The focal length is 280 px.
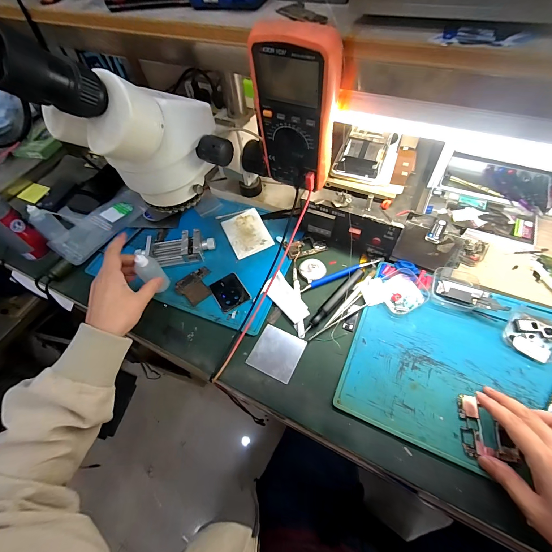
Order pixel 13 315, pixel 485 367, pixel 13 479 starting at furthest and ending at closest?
pixel 13 315
pixel 485 367
pixel 13 479

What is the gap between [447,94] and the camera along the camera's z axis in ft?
0.914

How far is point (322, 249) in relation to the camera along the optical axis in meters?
0.507

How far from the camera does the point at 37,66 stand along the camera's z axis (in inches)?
7.60

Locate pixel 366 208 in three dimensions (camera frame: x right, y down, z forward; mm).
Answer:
(138, -103, 434)

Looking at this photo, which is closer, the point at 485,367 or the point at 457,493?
the point at 457,493

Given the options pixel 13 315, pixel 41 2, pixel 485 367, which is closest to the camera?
pixel 485 367

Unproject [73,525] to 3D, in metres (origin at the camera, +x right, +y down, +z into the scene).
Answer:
(-0.200, 0.247, 0.282)

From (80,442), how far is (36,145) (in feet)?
2.359

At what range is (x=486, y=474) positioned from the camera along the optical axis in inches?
12.09

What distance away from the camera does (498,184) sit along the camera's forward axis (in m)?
0.549

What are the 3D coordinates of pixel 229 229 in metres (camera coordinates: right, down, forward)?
(-0.089, -0.089, 0.548)

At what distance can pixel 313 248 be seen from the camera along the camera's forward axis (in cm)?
51.0

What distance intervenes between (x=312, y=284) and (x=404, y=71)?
0.958 ft

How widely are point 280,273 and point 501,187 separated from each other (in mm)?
456

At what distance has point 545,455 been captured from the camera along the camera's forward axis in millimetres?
264

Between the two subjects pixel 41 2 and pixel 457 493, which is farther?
pixel 41 2

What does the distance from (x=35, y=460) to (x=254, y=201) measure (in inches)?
19.40

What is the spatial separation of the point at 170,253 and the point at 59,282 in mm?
209

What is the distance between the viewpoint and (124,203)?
0.578 metres

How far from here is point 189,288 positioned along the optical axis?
481mm

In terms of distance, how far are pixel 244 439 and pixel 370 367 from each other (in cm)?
79.8

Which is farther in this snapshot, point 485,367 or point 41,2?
point 41,2
